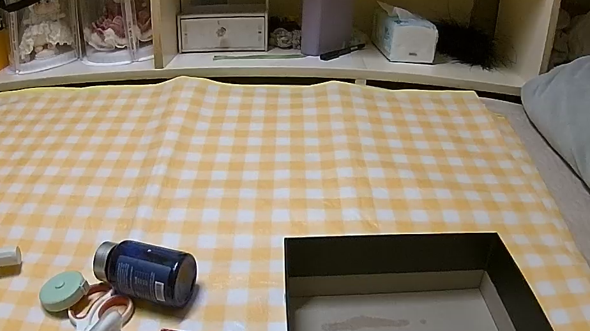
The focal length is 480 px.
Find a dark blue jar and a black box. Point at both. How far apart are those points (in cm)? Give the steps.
Dark blue jar: pixel (138, 271), depth ≈ 39.9 cm
Black box: pixel (383, 314), depth ≈ 41.8 cm
Difference in the image plane ≈ 22.0 cm
Depth difference = 41.8 - 39.9 = 1.9 cm
Straight-line distance = √(difference in the image plane² + depth difference²) = √(22.0² + 1.9²) = 22.1 cm
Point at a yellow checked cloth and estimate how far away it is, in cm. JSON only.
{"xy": [209, 170], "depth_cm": 58.7}
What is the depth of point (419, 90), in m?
0.775
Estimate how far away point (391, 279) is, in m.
0.427
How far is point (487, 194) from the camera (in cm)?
56.8
